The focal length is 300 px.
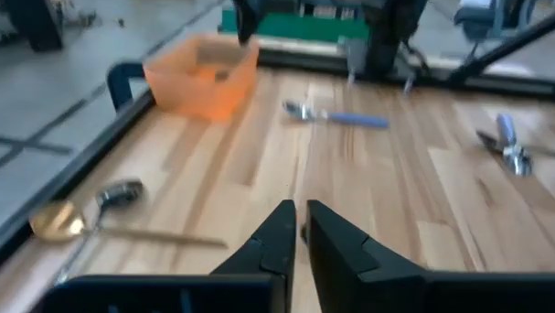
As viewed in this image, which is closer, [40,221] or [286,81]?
[40,221]

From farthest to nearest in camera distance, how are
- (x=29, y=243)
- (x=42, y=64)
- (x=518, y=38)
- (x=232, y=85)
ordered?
1. (x=42, y=64)
2. (x=518, y=38)
3. (x=232, y=85)
4. (x=29, y=243)

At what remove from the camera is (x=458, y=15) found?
270.2 centimetres

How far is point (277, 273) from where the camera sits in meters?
0.056

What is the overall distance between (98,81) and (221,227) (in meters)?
2.659

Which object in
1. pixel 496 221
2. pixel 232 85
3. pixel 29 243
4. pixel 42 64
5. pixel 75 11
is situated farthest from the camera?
pixel 75 11

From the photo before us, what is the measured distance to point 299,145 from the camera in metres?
0.404

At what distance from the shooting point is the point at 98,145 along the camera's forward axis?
0.355 meters

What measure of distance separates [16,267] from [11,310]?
1.56 inches

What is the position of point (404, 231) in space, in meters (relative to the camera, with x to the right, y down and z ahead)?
(0.130, 0.076, 0.301)

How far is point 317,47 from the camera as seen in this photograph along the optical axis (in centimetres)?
69.3

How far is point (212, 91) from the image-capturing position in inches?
16.02

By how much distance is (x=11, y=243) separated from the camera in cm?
24.9

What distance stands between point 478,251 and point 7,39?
4127 mm

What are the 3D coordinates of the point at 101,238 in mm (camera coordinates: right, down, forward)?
(-164, 76, 271)

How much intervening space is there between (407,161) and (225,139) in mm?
245

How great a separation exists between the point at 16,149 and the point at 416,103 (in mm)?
2133

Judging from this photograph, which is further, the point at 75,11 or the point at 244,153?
the point at 75,11

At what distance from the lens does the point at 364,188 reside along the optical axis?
0.347 m

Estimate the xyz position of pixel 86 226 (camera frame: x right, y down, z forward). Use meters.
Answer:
(-0.182, 0.067, 0.277)

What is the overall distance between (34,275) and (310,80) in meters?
0.485

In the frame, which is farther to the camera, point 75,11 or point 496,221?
point 75,11

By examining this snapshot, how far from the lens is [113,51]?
2.948m
